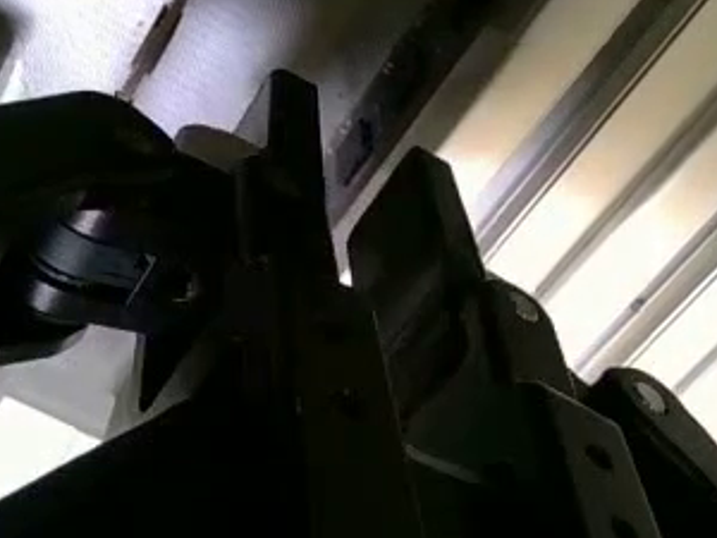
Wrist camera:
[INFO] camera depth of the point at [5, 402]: 8.0 in
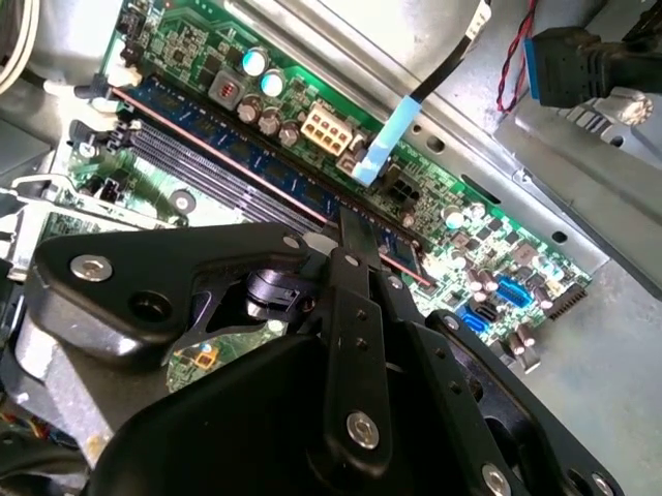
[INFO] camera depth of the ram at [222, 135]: 6.0 in
